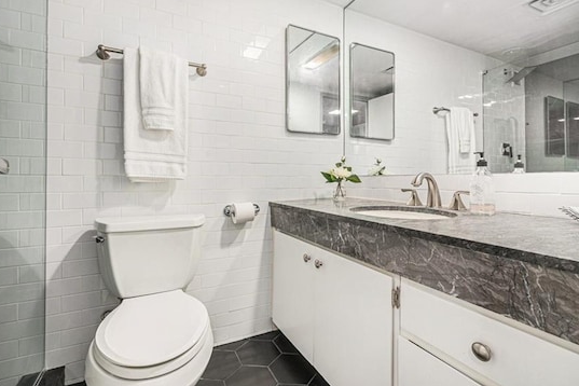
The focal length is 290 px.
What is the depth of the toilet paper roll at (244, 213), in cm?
170.4
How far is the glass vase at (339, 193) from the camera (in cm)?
194.1
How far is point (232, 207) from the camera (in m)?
1.730
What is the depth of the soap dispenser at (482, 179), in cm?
120.1
